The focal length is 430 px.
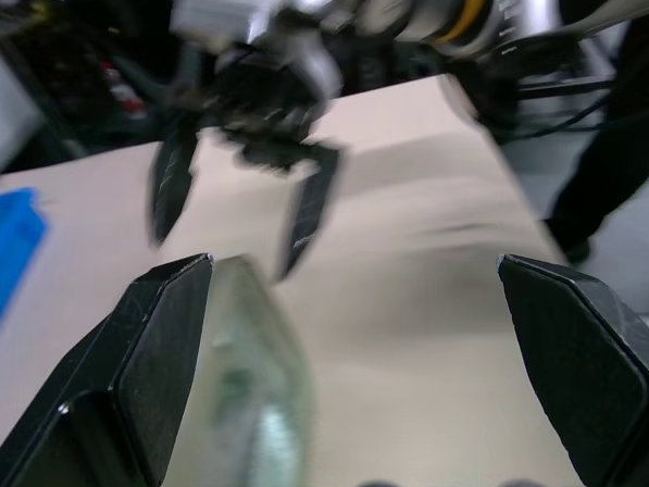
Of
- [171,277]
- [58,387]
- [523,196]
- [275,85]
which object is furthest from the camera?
[523,196]

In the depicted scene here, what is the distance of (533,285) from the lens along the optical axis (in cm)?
8.9

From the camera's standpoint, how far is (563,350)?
7.8 centimetres

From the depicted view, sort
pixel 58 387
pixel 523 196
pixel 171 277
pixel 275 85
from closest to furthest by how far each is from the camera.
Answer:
pixel 58 387 < pixel 171 277 < pixel 275 85 < pixel 523 196

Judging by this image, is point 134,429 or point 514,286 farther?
point 514,286

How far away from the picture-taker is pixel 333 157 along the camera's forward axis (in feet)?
0.774

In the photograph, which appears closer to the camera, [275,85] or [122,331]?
[122,331]

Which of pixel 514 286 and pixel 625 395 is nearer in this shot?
pixel 625 395

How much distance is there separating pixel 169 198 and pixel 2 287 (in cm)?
37.8

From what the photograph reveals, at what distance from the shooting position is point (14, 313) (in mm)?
480

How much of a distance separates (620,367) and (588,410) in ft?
0.038

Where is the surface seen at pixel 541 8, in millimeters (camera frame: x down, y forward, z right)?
(-156, 285, 144)

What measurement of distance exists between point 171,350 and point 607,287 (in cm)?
7.9

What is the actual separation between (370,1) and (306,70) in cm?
7.2

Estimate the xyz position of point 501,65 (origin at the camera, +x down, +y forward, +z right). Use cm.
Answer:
(-13.1, 31.7, 13.0)

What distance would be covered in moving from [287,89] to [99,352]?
17.3cm

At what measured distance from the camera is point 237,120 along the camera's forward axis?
0.707 feet

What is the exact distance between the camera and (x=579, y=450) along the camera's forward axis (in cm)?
7.3

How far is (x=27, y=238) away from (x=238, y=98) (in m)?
0.474

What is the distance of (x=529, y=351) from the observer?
0.090m

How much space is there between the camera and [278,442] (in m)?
0.272

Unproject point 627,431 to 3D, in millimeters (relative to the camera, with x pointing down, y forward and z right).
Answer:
(27, 62, 44)

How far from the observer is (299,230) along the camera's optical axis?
228 millimetres
